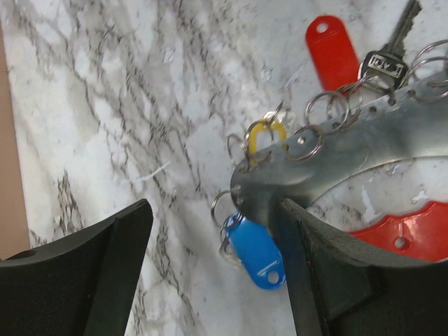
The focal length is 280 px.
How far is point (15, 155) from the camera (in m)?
0.216
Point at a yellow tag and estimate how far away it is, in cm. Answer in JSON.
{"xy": [260, 139], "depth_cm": 16.6}
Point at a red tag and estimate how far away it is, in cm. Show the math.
Location: (333, 55)
Opposite edges: (319, 16), (344, 84)
Apparent size = sqrt((344 - 319)^2 + (84 - 16)^2) = 72 px
Actual size: about 4.3 cm
Depth = focal length * actual size / apparent size = 280 * 4.3 / 72 = 16.7 cm
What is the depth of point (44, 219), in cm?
21.1
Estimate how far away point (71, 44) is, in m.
0.207
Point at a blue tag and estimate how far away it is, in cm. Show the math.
Location: (250, 241)
Opposite edges: (235, 214), (278, 287)
Apparent size = sqrt((278 - 235)^2 + (287 - 214)^2) = 85 px
Actual size: about 4.8 cm
Depth = focal length * actual size / apparent size = 280 * 4.8 / 85 = 15.8 cm
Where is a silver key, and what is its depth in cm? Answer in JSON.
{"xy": [386, 62], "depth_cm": 14.8}
